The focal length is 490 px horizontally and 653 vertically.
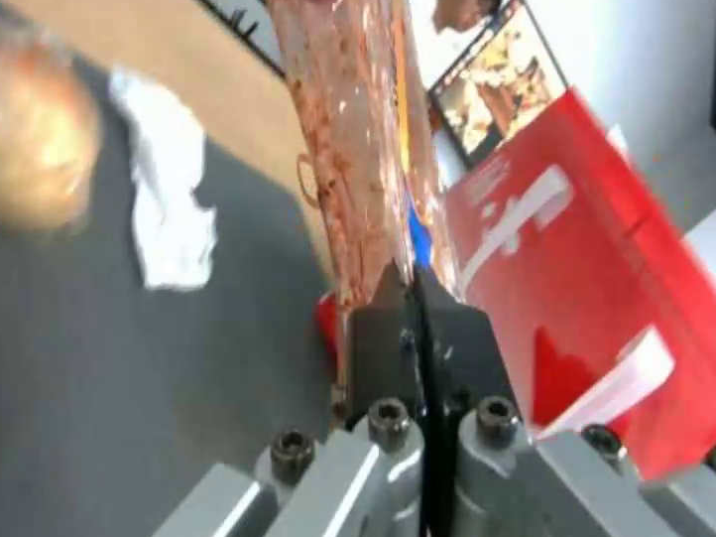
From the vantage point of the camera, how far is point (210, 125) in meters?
0.516

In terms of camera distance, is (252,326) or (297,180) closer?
(252,326)

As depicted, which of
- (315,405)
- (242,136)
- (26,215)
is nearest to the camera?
(26,215)

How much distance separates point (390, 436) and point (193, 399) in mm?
245

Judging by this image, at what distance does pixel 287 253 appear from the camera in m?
0.502

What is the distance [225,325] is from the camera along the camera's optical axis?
14.48 inches

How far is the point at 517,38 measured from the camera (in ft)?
4.989

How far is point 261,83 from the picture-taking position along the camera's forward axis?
0.696m

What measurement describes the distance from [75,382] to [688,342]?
34.5 cm

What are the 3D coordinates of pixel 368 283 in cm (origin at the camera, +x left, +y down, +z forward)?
(-0.4, 0.3, 14.6)

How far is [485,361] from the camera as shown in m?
0.114

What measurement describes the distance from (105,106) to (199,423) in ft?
0.700

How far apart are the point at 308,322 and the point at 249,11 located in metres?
3.141

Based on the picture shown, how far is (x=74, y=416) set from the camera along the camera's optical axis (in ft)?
0.794

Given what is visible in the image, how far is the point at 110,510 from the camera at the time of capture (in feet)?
0.764

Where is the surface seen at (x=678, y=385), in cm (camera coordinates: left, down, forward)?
(-19.6, 5.3, 28.3)

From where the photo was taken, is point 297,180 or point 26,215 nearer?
point 26,215

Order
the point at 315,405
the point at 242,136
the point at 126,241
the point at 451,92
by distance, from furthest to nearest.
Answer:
the point at 451,92, the point at 242,136, the point at 315,405, the point at 126,241

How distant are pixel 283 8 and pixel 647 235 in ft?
0.779

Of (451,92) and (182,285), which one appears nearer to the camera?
(182,285)

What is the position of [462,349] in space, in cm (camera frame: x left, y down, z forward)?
(-2.6, 1.5, 11.8)

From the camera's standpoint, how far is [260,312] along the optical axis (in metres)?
0.414

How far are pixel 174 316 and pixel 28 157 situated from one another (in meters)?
0.113
